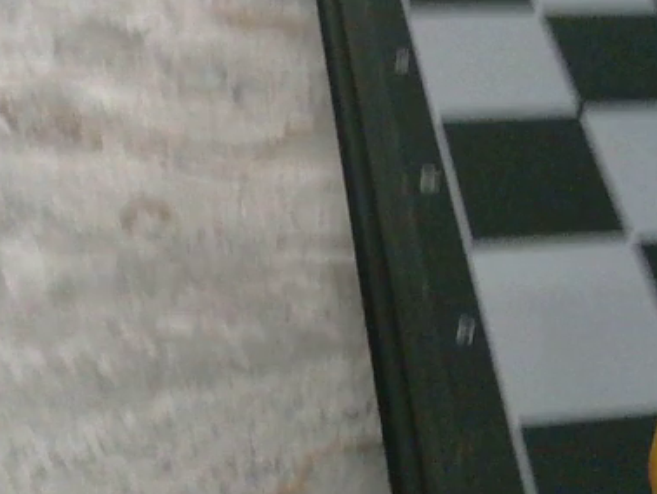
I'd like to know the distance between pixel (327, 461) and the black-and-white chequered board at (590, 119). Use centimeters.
About 11.2 centimeters, straight-line.
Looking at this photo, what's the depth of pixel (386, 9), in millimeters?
It's about 195 millimeters away.
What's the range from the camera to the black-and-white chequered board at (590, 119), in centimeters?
18.1 centimeters or so.
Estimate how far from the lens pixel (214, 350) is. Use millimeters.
183 millimeters from the camera.
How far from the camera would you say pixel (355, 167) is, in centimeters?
The camera is 20.3 centimeters from pixel (355, 167).
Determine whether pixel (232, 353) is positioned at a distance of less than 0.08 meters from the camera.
no
